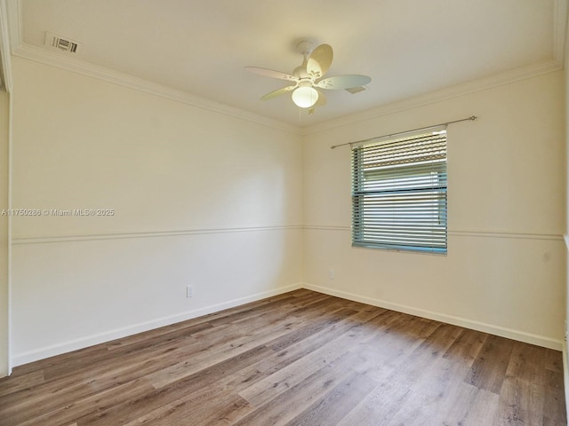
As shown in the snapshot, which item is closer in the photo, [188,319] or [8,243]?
[8,243]

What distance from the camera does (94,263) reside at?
263 centimetres

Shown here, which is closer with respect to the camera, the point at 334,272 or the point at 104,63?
the point at 104,63

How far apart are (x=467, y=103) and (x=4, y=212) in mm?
4201

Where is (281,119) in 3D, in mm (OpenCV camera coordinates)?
(-44, -1335, 4109)

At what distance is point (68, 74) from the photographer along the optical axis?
2.49 m

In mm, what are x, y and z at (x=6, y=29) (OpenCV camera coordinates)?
(-1763, -1165, 1832)

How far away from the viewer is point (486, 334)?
2.82 m

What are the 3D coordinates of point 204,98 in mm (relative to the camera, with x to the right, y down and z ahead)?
(-918, -1328, 3330)

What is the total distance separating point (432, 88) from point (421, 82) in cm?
24

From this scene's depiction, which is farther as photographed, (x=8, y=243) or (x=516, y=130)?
(x=516, y=130)

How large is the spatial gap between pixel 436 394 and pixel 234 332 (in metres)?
1.80

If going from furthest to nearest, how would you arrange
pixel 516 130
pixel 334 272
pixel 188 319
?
pixel 334 272
pixel 188 319
pixel 516 130

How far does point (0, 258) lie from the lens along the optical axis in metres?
2.09

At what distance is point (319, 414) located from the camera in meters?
1.72

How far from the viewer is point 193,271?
331 centimetres

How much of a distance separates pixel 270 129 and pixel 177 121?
139 cm

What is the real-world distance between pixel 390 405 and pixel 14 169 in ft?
10.5

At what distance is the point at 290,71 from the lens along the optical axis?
2668 mm

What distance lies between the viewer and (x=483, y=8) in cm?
186

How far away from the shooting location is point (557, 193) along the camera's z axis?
2500 millimetres

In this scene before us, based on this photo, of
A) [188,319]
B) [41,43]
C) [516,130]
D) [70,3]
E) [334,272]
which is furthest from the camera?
[334,272]

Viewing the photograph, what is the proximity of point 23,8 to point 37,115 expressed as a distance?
79 cm
